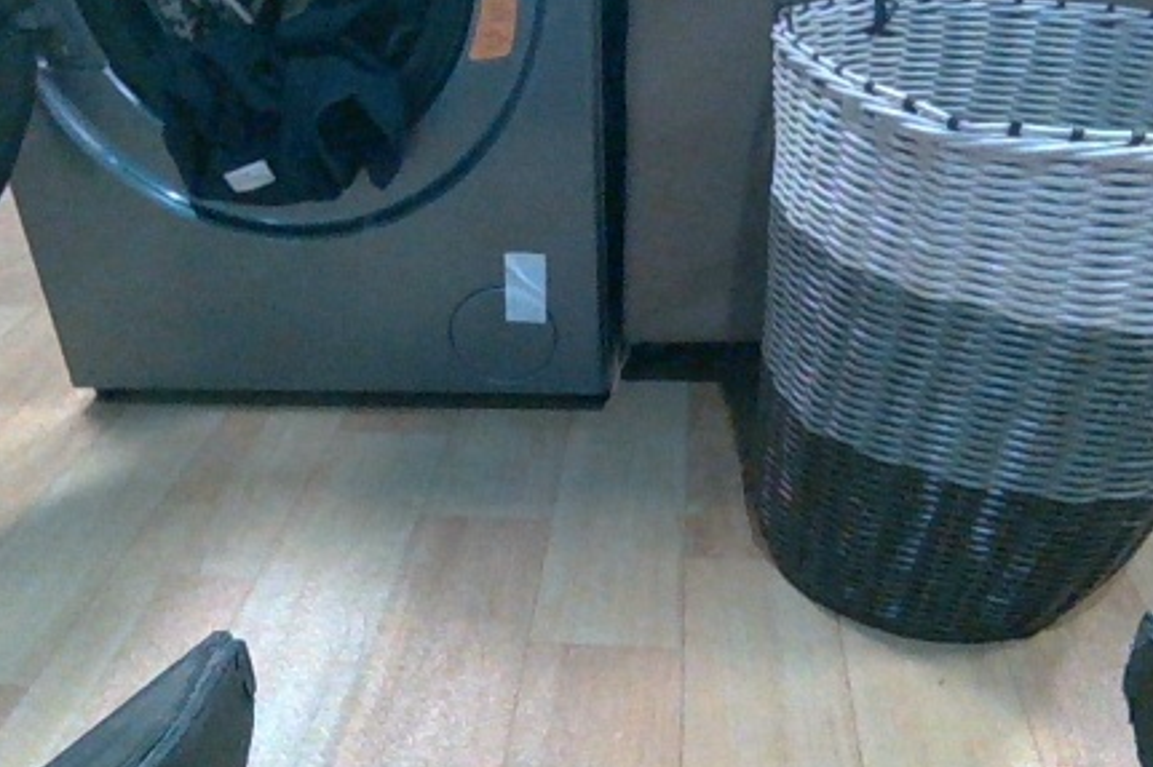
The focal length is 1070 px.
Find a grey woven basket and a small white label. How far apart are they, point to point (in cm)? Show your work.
Grey woven basket: pixel (1060, 217), depth ≈ 65.8 cm
Small white label: pixel (525, 265), depth ≈ 109.3 cm
Gap in the image plane ≈ 35.4 cm
Depth gap = 109.3 − 65.8 = 43.5 cm
Distance = √(gap in the image plane² + depth gap²) = √(35.4² + 43.5²) = 56.1 cm
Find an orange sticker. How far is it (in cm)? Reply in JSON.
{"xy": [501, 4], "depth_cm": 94.8}
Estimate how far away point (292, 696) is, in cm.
84.4
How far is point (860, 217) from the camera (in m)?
0.743
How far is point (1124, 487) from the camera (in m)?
0.765
